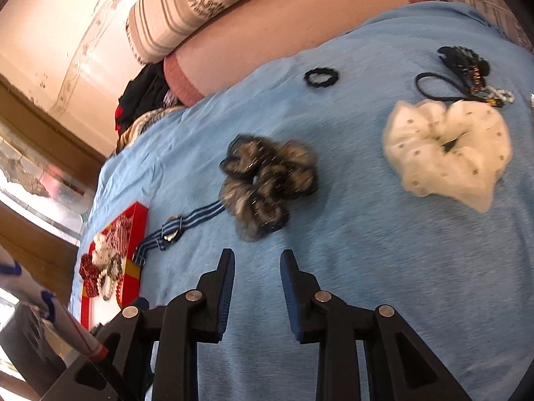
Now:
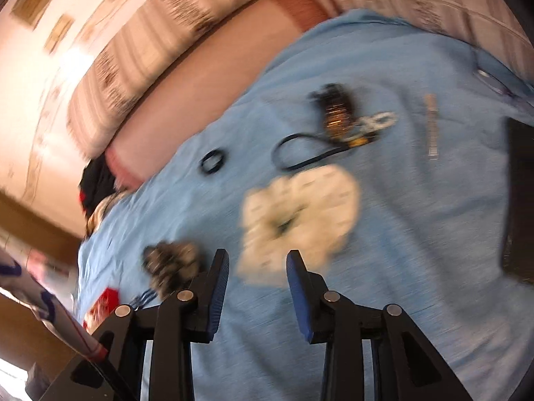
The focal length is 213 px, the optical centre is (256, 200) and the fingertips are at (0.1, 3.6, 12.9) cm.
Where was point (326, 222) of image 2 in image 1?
[492, 151]
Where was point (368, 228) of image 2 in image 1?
[510, 174]
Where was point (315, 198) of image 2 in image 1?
[479, 128]
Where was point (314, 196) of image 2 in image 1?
[477, 125]
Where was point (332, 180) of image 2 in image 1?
[491, 118]
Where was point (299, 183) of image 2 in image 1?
[463, 110]
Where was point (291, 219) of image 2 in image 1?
[455, 139]
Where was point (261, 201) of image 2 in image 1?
[414, 116]
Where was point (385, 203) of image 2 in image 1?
[524, 155]
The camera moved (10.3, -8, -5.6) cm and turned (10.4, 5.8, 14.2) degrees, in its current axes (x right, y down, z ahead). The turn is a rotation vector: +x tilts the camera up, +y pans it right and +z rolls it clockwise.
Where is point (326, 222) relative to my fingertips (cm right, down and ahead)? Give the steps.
Match in image 1: (492, 151)
Lens distortion: too large to triangulate
Depth by eye ≈ 16.1 cm
Right of the camera ≈ 5.5 cm
Down from the camera ≈ 1.8 cm
From the fingertips = (right, down, depth) - fingertips = (5.5, 1.8, 16.1) - (0.1, 3.6, 12.9) = (5.4, -1.8, 3.2) cm
Between the fingers? no
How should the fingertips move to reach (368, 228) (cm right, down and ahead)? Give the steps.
Match in image 1: (510, 174)
Lens distortion: too large to triangulate
Depth by eye ≈ 15.6 cm
Right of the camera ≈ 9.2 cm
Down from the camera ≈ 2.4 cm
From the fingertips = (right, down, depth) - fingertips = (9.2, 2.4, 15.6) - (0.1, 3.6, 12.9) = (9.1, -1.2, 2.7) cm
Between the fingers? no
